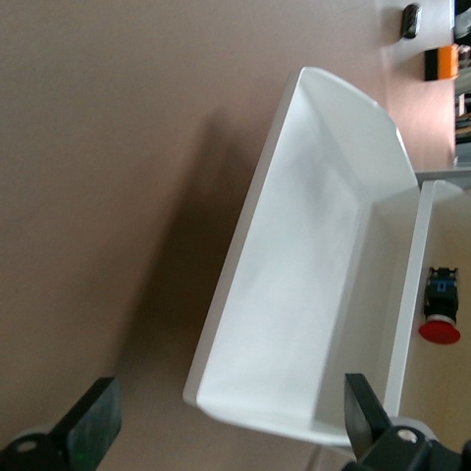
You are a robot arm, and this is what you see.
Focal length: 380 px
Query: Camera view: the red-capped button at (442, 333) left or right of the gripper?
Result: Right
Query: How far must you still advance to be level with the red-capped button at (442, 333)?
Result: 20 centimetres
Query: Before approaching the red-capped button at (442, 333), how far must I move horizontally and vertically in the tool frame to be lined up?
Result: Right by 19 centimetres, then down by 5 centimetres
